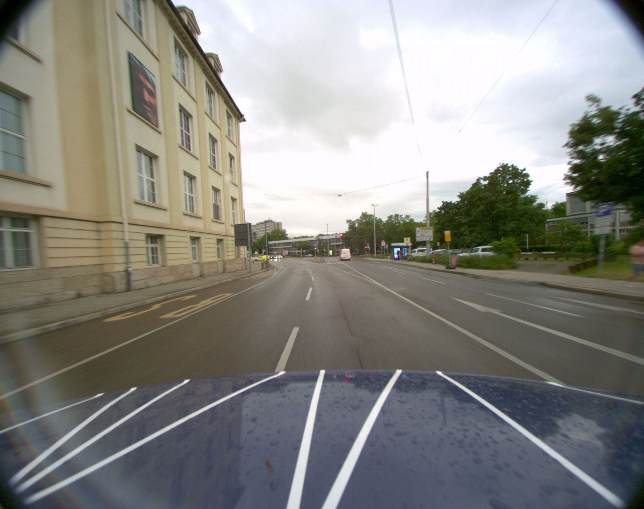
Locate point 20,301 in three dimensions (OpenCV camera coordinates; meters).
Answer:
(-10.25, 1.52, 7.66)

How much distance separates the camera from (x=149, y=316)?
7.22 m

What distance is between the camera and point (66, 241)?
9207 millimetres

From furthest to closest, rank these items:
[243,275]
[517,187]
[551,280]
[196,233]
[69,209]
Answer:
[517,187] → [243,275] → [196,233] → [551,280] → [69,209]

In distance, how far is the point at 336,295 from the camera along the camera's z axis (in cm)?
906

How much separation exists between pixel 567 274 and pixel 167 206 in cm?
2282

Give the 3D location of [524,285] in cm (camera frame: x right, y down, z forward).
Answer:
(903, 126, 1016)

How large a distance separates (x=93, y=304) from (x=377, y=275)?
1491cm

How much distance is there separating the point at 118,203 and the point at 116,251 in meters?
2.30

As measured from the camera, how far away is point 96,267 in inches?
405

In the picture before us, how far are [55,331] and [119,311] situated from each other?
179cm

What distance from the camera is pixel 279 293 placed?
1038 cm

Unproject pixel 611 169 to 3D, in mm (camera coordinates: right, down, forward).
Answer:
(17698, -5340, 13874)

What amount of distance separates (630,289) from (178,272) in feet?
69.8

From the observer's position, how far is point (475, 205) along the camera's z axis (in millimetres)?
51176

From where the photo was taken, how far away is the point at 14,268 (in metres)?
8.03

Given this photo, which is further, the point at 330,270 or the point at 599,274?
the point at 330,270

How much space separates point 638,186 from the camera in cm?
1579

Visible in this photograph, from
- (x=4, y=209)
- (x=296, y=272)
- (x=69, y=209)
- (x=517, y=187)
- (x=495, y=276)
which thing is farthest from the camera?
(x=517, y=187)

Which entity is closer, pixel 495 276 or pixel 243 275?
pixel 495 276

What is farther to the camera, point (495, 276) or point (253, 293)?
point (495, 276)

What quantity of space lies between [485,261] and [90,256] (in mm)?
23272

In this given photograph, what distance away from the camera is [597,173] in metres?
15.4
